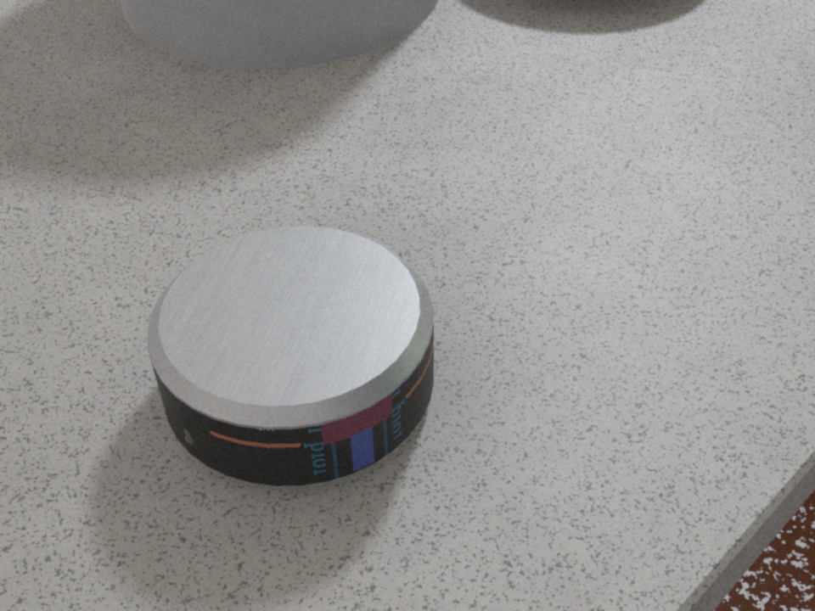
Prompt: Before the grasp: does the can at pixel 294,355 fit within a 50mm grip aperture? Write 1 for yes and 0 for no.
Response: 0

